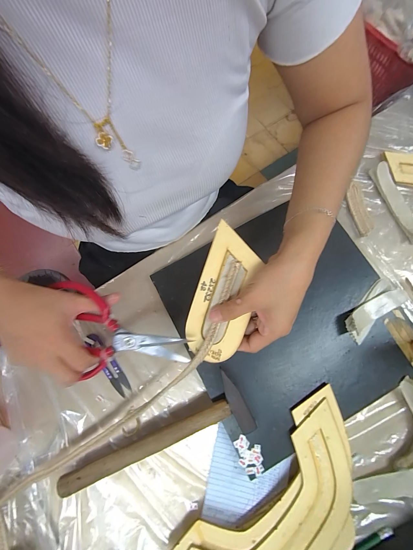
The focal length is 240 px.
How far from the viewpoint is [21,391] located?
0.323m

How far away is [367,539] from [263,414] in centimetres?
19.8

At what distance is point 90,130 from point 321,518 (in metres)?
0.471

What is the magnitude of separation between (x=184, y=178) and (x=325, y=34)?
16.6 cm

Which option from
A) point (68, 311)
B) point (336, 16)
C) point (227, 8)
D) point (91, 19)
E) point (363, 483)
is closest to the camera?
point (91, 19)

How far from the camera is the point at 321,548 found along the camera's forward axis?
0.283 metres

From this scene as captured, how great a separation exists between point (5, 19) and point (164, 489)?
45.2 centimetres

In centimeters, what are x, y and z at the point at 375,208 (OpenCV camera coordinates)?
(28.8, -11.3, 41.1)

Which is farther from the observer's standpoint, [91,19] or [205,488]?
[205,488]

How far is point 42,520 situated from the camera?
0.990 ft

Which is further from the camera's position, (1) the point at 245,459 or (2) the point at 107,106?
(1) the point at 245,459

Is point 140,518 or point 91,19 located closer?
point 91,19

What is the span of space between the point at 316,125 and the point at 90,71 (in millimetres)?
243

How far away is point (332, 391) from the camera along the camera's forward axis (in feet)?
1.036

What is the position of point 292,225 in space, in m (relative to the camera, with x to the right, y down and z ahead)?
(0.093, -0.053, 0.260)

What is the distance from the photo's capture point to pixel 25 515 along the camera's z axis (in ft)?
0.999

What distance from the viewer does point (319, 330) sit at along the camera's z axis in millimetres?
344

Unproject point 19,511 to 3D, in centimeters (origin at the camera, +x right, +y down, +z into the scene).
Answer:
(-23.8, 30.1, 30.7)

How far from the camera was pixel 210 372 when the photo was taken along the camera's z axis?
0.328 m

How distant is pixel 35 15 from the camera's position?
129mm

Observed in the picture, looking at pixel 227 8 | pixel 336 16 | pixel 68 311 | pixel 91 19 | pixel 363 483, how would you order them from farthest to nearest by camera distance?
1. pixel 363 483
2. pixel 68 311
3. pixel 336 16
4. pixel 227 8
5. pixel 91 19

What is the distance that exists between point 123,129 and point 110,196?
0.183 feet

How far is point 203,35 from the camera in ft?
0.554
